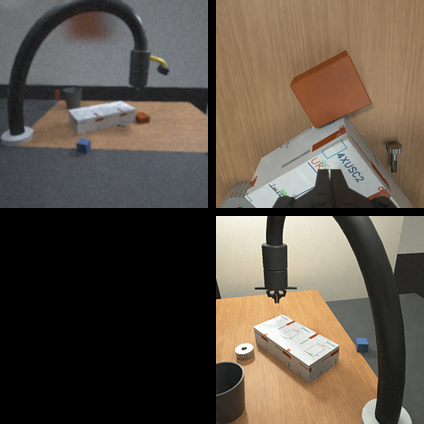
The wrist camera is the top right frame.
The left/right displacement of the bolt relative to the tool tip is 2.7 inches to the right.
